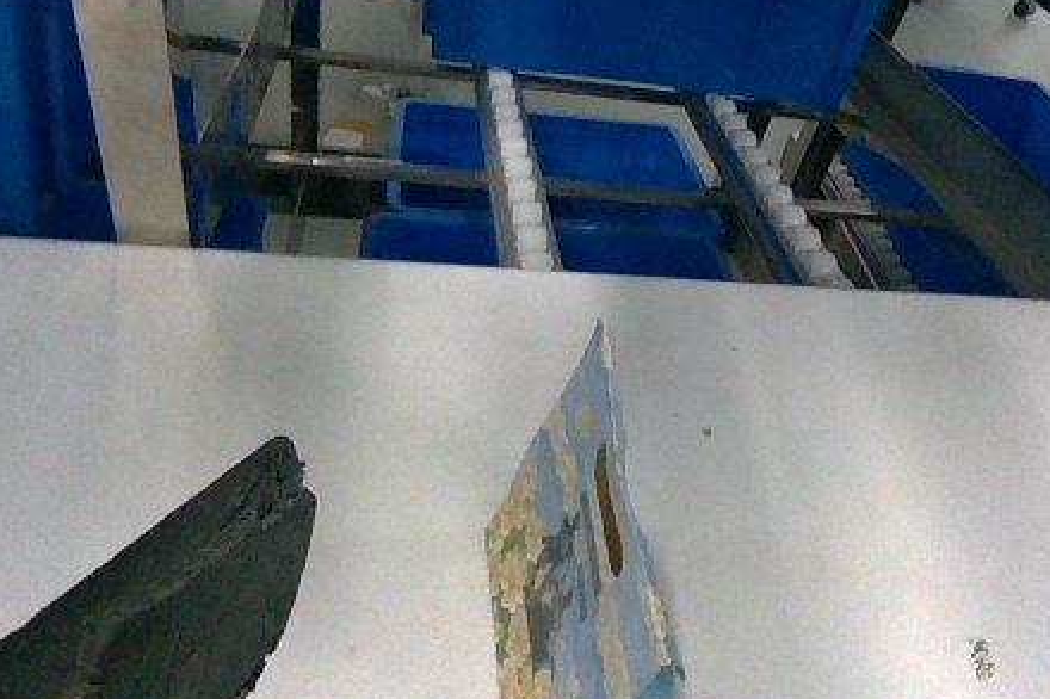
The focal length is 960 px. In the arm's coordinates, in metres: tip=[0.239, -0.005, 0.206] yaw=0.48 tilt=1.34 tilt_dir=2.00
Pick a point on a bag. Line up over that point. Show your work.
Bag: at (557, 595)
Going straight down, the gripper lands: below the image
Gap right in the image ≈ 0.015 m
Gap up in the image ≈ 0.111 m
Image right, in the arm's axes = (cos(yaw), sin(yaw)) = (cos(0.48), sin(0.48)) = (0.887, 0.462)
Image up, in the arm's axes = (-sin(yaw), cos(yaw)) = (-0.462, 0.887)
Move = gap right · image right + gap up · image up = 0.015 · (0.887, 0.462) + 0.111 · (-0.462, 0.887) = (-0.038, 0.105) m
Goal = tip + move = (0.239, -0.005) + (-0.038, 0.105) = (0.201, 0.100) m
Distance to move = √((-0.038)² + 0.105²) = 0.112 m
Already lined up (within 0.02 m)? 0.112 ≥ 0.02, so no
